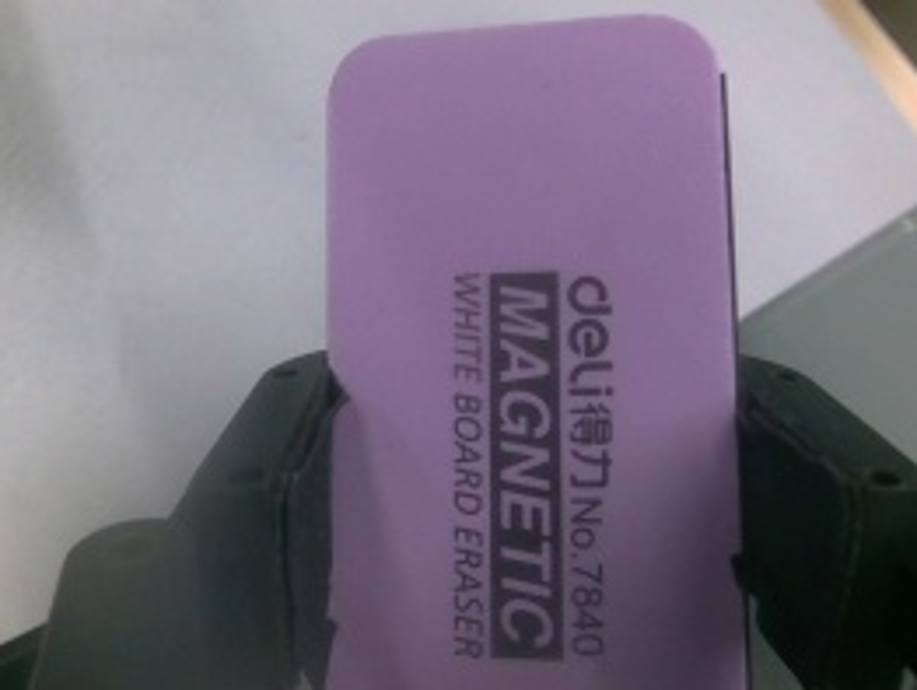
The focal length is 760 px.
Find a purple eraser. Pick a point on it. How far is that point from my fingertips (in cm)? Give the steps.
Where the fingertips would meet: pixel (517, 422), depth ≈ 11.2 cm
Purple eraser: pixel (537, 663), depth ≈ 7.9 cm
Forward = object depth - fingertip depth = 7.9 - 11.2 = -3.3 cm
Right of the fingertips ≈ 0.0 cm
Down from the fingertips ≈ 2.3 cm
Distance = √(forward² + right² + down²) = √((-3.3)² + 0.0² + 2.3²) = 4.0 cm
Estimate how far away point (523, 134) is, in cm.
8.5
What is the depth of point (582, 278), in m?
0.08
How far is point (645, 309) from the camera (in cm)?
8.1
